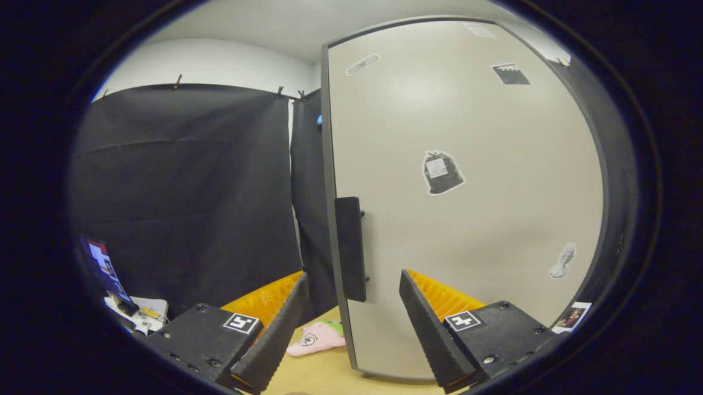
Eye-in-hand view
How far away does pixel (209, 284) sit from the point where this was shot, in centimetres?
62.2cm
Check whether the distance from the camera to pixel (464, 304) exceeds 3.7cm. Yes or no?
yes
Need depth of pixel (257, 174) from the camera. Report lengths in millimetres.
779mm
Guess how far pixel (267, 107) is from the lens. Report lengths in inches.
31.1in
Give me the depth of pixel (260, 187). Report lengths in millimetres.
788mm
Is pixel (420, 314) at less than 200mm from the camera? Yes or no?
yes
